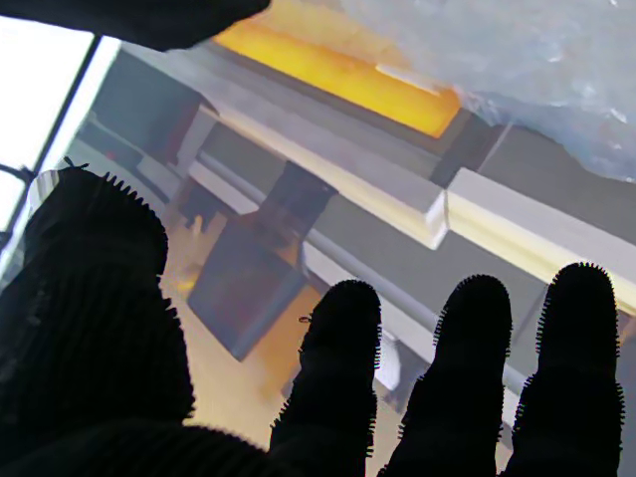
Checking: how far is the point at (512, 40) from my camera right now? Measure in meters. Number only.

0.390

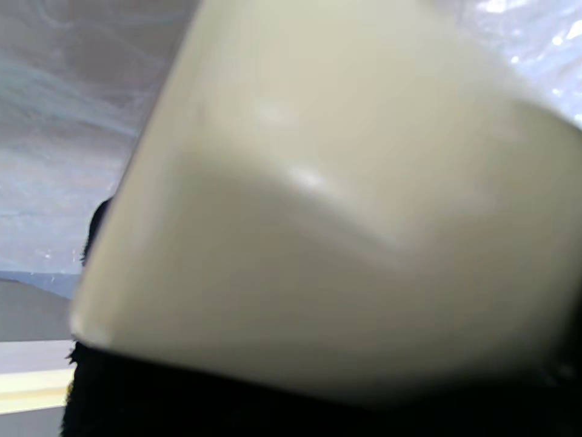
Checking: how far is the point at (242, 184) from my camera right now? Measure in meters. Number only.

0.054

